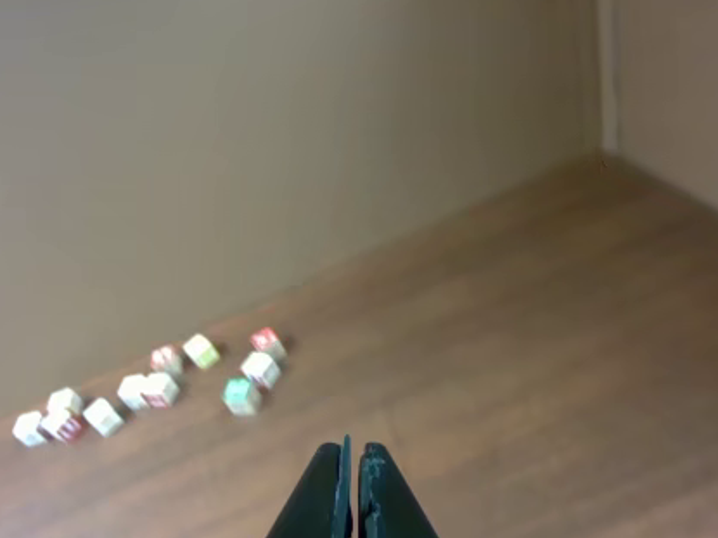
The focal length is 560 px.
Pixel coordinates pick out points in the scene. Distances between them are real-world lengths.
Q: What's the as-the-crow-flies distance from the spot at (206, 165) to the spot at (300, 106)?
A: 0.140 m
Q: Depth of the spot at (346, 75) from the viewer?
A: 0.701 m
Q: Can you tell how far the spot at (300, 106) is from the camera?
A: 0.705 m
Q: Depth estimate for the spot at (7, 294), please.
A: 0.729 m
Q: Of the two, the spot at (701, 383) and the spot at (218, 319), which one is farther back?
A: the spot at (218, 319)
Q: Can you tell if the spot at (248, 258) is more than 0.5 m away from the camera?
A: yep
